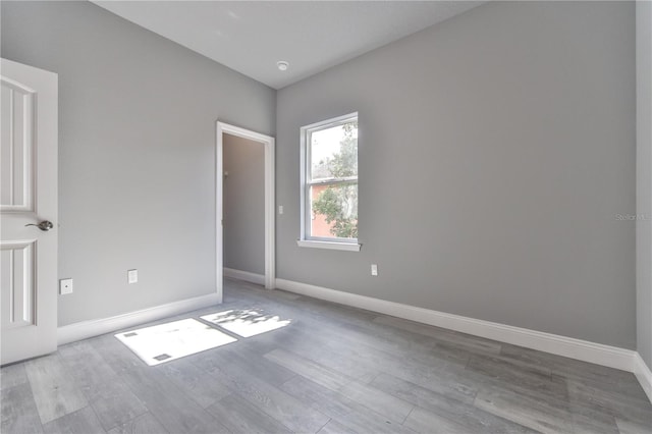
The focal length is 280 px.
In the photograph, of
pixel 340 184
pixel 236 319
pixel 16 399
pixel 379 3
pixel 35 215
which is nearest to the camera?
pixel 16 399

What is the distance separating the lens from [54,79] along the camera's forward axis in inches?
83.5

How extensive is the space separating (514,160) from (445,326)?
5.08 ft

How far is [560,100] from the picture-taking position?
2.08 meters

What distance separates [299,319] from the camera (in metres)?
2.82

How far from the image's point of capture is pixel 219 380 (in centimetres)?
177

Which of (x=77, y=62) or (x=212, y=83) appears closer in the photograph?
(x=77, y=62)

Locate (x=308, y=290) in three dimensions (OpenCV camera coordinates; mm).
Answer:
(-229, 950, 3654)

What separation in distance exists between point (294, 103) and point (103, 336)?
3.25 meters

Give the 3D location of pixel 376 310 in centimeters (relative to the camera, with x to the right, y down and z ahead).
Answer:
(54, 100, 305)

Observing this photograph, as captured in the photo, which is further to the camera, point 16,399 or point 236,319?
point 236,319

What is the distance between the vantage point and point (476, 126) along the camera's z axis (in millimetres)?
2445

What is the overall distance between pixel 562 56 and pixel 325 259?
282cm

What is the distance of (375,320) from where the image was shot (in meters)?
2.81

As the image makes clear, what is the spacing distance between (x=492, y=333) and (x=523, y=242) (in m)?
0.79

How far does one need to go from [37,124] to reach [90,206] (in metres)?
0.68

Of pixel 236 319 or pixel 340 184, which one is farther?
pixel 340 184

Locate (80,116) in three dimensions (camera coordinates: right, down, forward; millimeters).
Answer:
(-2032, -832, 2357)

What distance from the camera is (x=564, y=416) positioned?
1473 mm

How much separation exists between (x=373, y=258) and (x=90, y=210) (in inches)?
104

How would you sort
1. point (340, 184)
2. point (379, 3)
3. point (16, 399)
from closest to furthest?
point (16, 399)
point (379, 3)
point (340, 184)

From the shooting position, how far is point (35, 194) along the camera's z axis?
6.74ft

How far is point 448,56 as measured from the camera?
2.59m
